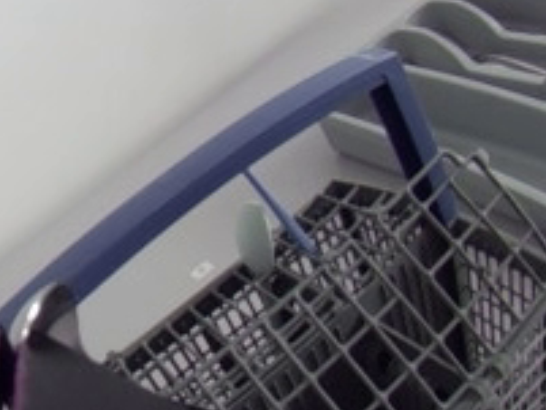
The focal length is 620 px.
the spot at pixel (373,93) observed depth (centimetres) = 24.2
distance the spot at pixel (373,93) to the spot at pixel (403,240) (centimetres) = 6.7
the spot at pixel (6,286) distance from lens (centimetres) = 61.7
